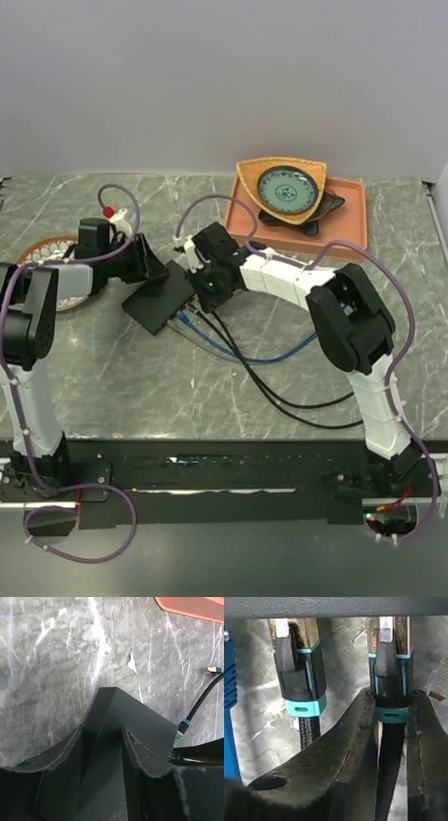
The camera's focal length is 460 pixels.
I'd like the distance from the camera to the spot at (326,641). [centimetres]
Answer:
14.8 centimeters.
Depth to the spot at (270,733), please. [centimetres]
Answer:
17.2 centimeters.
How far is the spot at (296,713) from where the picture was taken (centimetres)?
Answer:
14.5 centimeters.
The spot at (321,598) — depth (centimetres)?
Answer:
11.1 centimeters.
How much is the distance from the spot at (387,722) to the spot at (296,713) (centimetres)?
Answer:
3.1 centimeters.
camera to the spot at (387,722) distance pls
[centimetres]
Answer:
12.9 centimeters.
